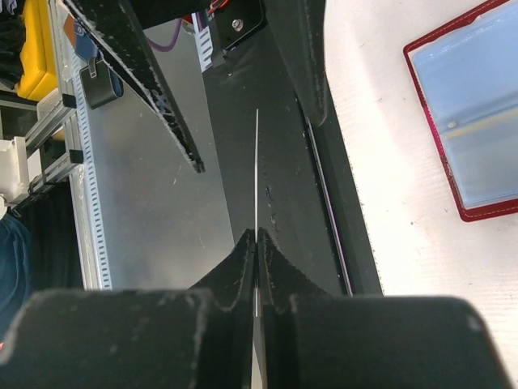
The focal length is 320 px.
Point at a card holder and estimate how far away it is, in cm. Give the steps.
Position in the image: (463, 64)
Edge pixels: (460, 16), (460, 216)
Size in the image = 216 - 16 = 200 px
True size ≈ 15.9 cm
Distance from the camera = focal length · true size / size in the image = 320 · 15.9 / 200 = 25.4 cm
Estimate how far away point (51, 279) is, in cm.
90.6
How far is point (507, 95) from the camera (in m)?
0.231
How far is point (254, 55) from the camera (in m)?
0.374
